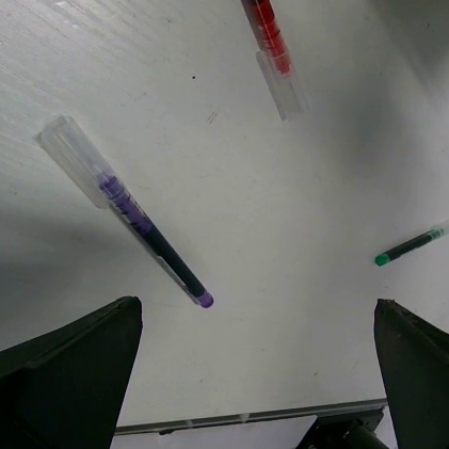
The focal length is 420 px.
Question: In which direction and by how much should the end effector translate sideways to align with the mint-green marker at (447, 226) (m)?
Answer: right by 0.209

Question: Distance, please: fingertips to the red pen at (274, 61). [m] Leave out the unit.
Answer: 0.141

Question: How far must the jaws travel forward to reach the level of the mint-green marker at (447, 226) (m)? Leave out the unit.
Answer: 0.257

